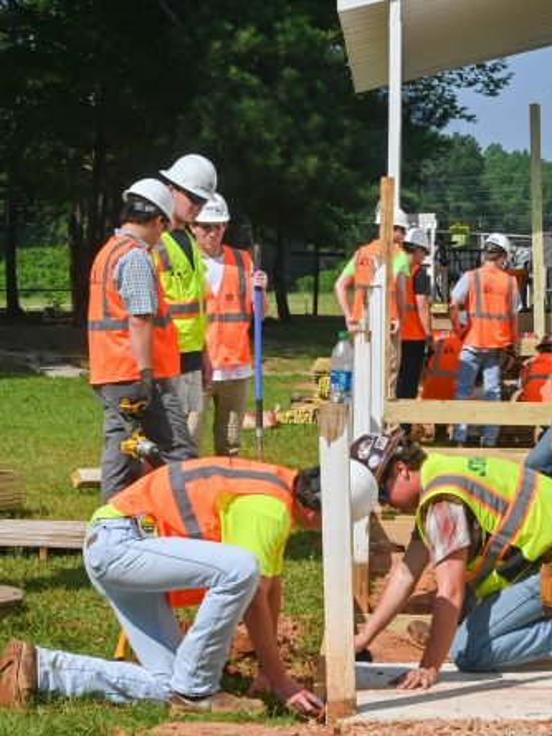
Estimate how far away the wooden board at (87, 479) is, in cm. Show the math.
Edge pixels: (71, 477), (100, 477)
Physical span ≈ 22.6 cm
Apparent span = 100 - 71 = 29 px
Focal length ≈ 2510 px
Distance = focal length × physical span / apparent span = 2510 × 22.6 / 29 = 1956.1 cm
